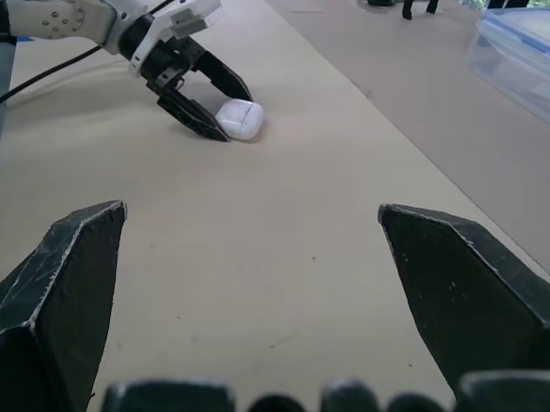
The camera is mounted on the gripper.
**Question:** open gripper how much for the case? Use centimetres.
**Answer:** 4.4

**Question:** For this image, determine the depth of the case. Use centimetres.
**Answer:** 37.4

